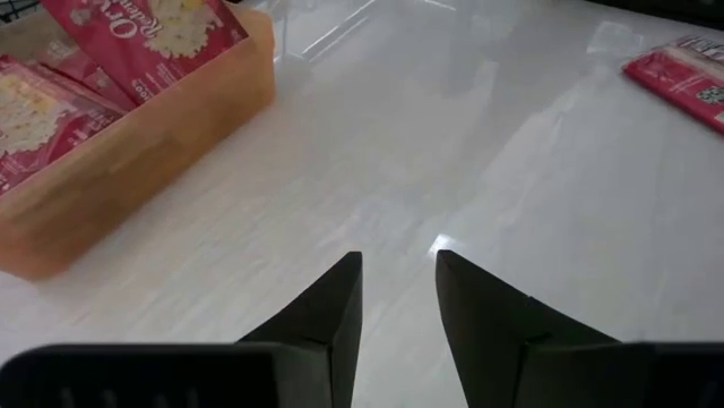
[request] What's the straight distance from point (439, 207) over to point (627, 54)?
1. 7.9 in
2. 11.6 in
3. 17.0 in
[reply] 2
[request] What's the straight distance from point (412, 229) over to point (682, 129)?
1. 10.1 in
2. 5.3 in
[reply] 1
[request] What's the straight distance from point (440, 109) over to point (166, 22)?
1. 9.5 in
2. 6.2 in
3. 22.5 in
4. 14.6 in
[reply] 1
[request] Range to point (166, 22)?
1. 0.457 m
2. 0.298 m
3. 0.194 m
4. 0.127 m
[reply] 2
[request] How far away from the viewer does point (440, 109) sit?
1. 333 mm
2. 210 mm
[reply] 1
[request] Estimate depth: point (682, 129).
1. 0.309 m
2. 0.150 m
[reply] 1
